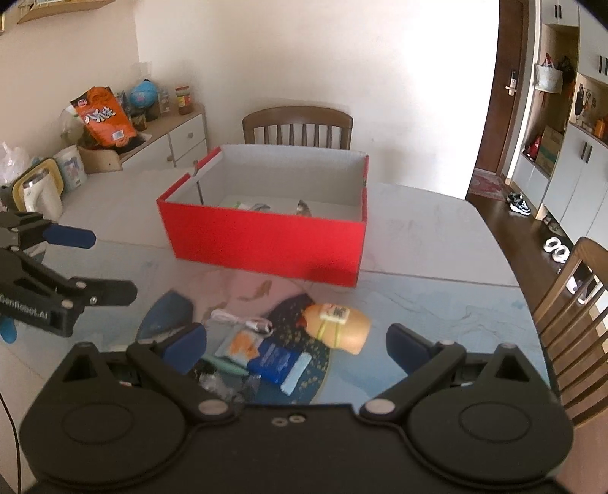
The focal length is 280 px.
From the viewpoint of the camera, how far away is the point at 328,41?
0.864 m

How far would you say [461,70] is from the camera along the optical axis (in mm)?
812

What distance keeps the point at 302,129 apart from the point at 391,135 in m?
0.386

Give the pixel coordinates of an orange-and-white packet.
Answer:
(243, 346)

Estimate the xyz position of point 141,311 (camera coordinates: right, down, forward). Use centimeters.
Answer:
(-21.5, 7.3, 34.3)

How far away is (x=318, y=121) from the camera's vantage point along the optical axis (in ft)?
3.478

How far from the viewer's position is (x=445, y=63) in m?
0.813

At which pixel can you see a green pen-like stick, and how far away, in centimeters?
[224,366], 28.3 centimeters

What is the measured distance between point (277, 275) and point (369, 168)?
3.308 feet

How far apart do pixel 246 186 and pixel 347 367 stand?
1.291ft

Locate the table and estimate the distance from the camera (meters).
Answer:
(437, 243), 0.440 meters

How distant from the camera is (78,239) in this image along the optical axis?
21.1 centimetres

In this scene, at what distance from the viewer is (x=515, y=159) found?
6.943ft

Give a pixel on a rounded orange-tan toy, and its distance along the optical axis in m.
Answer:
[340,329], 0.281 m

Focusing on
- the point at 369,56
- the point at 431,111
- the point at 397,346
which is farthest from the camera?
the point at 431,111

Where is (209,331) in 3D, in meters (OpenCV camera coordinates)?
(-0.106, 0.087, 0.324)

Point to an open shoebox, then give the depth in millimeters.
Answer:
(266, 239), 346 millimeters

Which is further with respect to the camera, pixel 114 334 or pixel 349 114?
pixel 349 114

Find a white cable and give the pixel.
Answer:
(243, 322)

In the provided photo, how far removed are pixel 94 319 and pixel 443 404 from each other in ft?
1.420

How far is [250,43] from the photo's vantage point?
90.9 centimetres

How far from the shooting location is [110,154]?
2.259ft

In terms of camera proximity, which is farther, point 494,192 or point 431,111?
point 494,192
